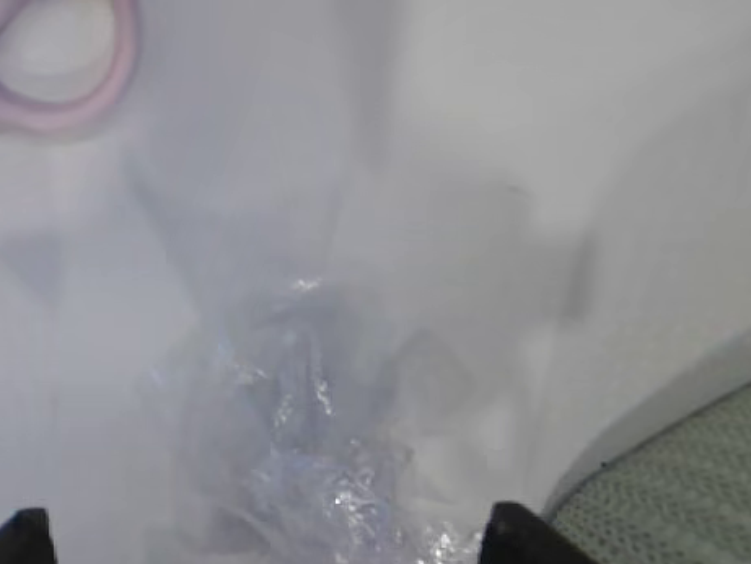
Question: State the distance between the gripper fingertips and the basket seen at column 696, row 537. I need it in centimetres. No need to be exact.
Answer: Roughly 11 centimetres

Question: Looking at this frame, how far are the fingertips from the crumpled plastic sheet seen at column 310, row 488 in centimetres? No need to be exact.
Answer: Roughly 7 centimetres

